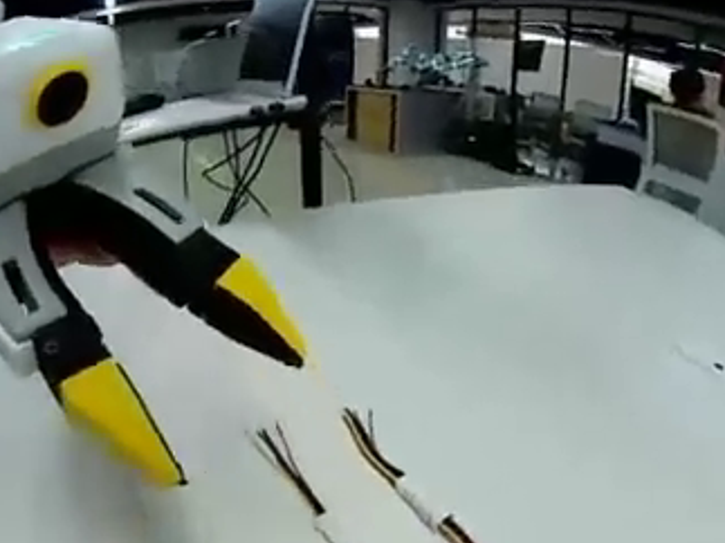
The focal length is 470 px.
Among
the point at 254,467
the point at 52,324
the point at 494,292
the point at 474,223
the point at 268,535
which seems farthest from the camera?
the point at 474,223

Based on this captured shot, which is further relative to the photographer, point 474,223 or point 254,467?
point 474,223

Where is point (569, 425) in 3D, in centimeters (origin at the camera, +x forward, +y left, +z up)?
(27.6, -13.7, -9.4)

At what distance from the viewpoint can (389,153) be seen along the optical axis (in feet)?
16.422

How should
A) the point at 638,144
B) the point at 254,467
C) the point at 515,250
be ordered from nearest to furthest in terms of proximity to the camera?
the point at 254,467, the point at 515,250, the point at 638,144

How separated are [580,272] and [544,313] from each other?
132 mm

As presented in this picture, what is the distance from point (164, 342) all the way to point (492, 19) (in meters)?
6.166

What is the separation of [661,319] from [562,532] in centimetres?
31.2

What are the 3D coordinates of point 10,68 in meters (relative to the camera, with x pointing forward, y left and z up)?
(0.118, 0.115, 0.078)

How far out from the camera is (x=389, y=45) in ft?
19.334

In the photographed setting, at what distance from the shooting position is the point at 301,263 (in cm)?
49.0

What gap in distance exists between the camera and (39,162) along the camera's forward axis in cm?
15.0

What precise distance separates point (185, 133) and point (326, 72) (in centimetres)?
524.6

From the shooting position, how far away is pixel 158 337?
0.357 metres

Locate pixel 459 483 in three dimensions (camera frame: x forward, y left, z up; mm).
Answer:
(232, -54, -112)

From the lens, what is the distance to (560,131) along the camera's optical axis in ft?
15.535

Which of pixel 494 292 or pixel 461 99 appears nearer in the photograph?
pixel 494 292

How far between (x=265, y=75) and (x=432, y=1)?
625.6cm

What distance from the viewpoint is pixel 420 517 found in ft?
0.695

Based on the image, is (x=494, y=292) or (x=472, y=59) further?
(x=472, y=59)

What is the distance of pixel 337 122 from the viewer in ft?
18.807

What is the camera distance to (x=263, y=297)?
7.69 inches

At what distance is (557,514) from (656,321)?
294 mm
